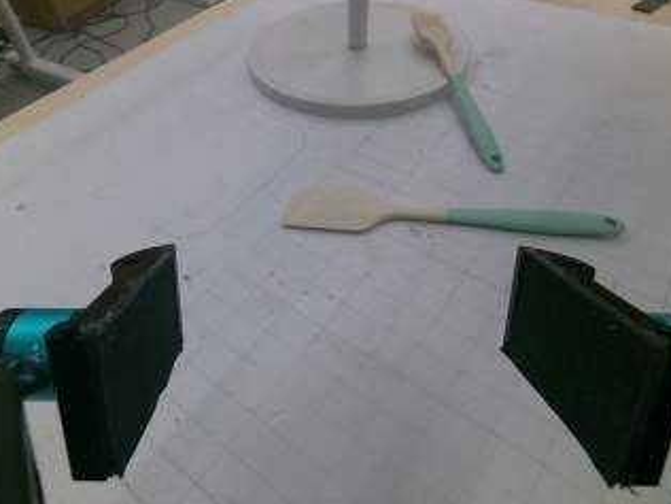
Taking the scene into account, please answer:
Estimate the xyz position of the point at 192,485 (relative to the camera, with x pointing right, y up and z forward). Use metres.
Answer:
(-0.064, -0.104, 0.200)

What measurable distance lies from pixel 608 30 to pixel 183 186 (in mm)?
434

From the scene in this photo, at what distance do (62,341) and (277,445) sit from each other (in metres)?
0.168

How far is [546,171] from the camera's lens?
0.334m

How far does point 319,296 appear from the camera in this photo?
266 millimetres

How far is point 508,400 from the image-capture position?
0.227m

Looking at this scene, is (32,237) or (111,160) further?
(111,160)

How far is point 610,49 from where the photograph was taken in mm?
443

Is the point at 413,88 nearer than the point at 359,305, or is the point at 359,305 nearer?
the point at 359,305

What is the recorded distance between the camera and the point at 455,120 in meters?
0.376

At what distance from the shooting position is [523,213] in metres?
0.297

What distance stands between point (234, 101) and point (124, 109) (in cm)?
10.1

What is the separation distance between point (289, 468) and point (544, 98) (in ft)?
1.145

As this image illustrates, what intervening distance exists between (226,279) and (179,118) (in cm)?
18.7

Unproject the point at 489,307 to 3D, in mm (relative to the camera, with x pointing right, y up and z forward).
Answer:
(84, -30, 261)

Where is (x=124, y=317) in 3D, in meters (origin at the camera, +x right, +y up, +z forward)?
(-0.034, -0.011, 0.072)

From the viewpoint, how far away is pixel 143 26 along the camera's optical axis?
1924 millimetres

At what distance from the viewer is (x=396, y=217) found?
30.5cm

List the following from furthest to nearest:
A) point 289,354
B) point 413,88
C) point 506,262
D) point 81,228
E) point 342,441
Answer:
point 413,88, point 81,228, point 506,262, point 289,354, point 342,441

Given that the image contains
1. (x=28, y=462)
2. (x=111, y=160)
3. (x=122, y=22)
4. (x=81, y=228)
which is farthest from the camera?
(x=122, y=22)

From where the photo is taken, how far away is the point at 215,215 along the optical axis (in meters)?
0.310

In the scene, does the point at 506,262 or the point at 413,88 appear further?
the point at 413,88

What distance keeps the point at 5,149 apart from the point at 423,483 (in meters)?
0.403
